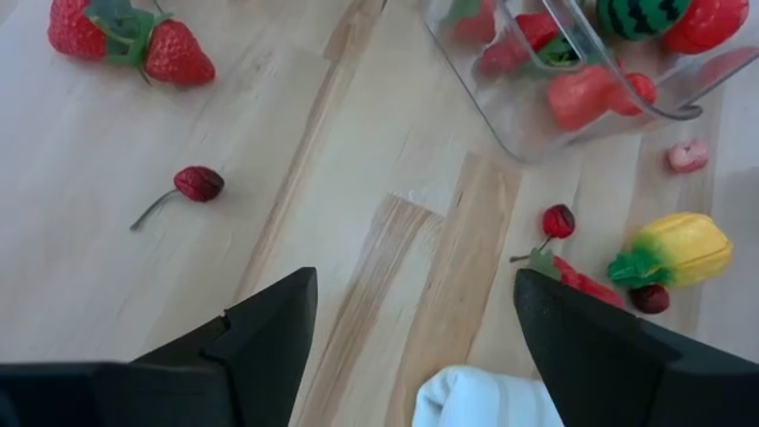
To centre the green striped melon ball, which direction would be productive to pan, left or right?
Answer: Right.
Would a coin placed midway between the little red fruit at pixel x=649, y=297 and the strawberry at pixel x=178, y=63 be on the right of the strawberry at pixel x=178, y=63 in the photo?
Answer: Yes.
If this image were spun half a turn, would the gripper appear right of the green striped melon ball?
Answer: Yes.
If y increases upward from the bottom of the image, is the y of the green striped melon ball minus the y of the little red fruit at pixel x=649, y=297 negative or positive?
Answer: Positive.
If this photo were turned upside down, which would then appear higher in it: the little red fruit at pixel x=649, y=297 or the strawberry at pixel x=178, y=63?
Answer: The little red fruit.
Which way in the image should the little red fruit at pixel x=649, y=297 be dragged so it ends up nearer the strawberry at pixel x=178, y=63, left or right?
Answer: Left.
